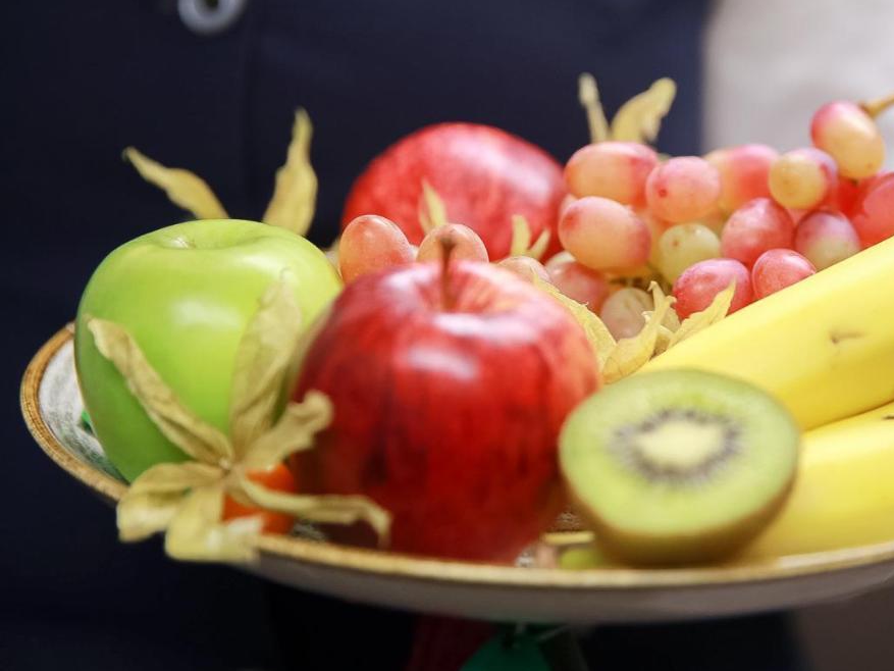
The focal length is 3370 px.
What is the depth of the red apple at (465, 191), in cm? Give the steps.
Edges: (348, 194), (556, 239)
Physical size ≈ 5.8 cm
Apparent size = sqrt((556 - 348)^2 + (239 - 194)^2) = 213 px
Distance from the camera = focal length * physical size / apparent size = 3370 * 5.8 / 213 = 91.8 cm
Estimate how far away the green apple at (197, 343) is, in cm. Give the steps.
Edges: (304, 238), (116, 470)
Physical size ≈ 7.2 cm
Apparent size = sqrt((304 - 116)^2 + (470 - 238)^2) = 299 px
Distance from the camera = focal length * physical size / apparent size = 3370 * 7.2 / 299 = 81.2 cm
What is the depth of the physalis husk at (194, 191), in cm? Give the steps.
Edges: (124, 158), (309, 116)
Physical size ≈ 5.0 cm
Apparent size = sqrt((309 - 124)^2 + (158 - 116)^2) = 190 px
Distance from the camera = focal length * physical size / apparent size = 3370 * 5.0 / 190 = 88.7 cm
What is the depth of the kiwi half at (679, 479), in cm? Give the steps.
Edges: (558, 458), (799, 458)
Physical size ≈ 5.6 cm
Apparent size = 799 - 558 = 241 px
Distance from the camera = focal length * physical size / apparent size = 3370 * 5.6 / 241 = 78.3 cm
